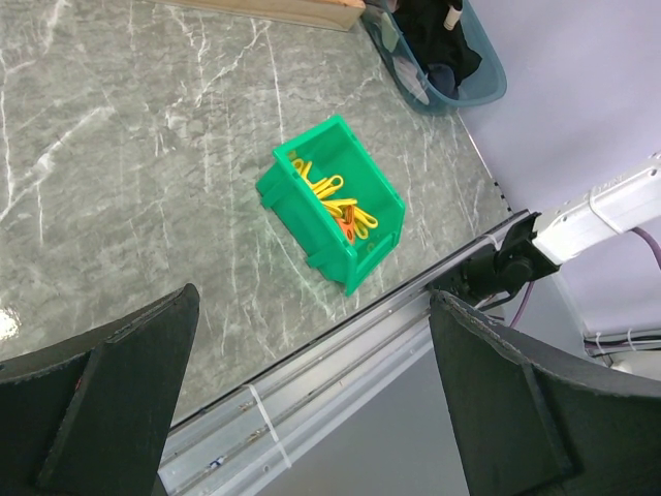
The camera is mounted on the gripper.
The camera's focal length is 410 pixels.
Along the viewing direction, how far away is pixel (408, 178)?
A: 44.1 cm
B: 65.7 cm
B: 65.7 cm
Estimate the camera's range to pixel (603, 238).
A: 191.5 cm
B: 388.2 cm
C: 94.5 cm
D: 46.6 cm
D: 46.6 cm
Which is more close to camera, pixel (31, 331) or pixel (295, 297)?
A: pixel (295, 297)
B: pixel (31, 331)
B: pixel (31, 331)
